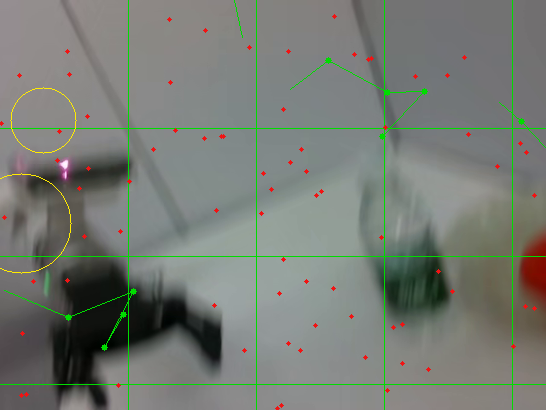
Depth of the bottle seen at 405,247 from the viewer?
Depth: 42.2 centimetres.
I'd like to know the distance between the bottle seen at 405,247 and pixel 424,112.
Looks like 44.2 centimetres.
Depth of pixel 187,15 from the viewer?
I'd say 75.2 centimetres.
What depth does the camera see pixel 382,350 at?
Its depth is about 43.2 centimetres.
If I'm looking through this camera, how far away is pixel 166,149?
82.8 centimetres from the camera.
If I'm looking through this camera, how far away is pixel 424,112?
Roughly 80.7 centimetres.
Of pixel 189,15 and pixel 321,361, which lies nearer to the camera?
The closer one is pixel 321,361.
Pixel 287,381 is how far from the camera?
Pixel 287,381 sits about 43.8 centimetres away.
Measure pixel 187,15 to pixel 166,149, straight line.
The distance is about 20.6 centimetres.
